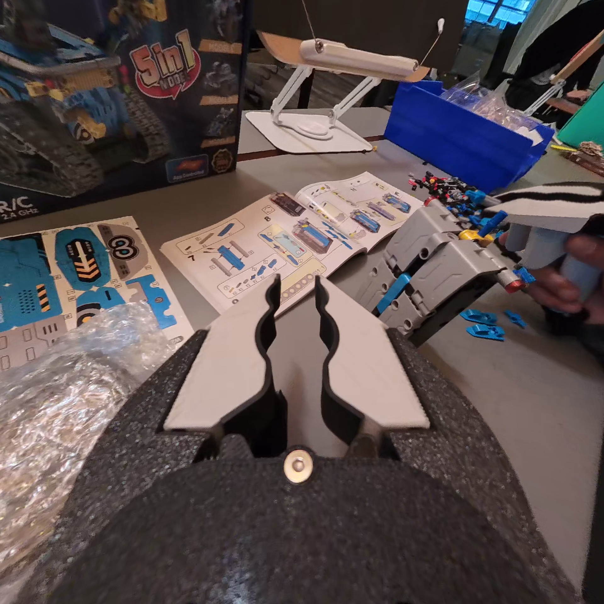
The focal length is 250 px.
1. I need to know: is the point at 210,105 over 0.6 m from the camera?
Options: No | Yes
No
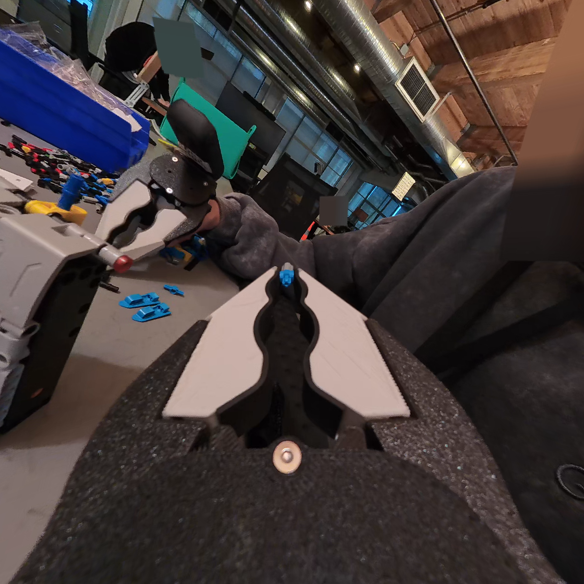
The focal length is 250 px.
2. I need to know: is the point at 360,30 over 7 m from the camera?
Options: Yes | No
No
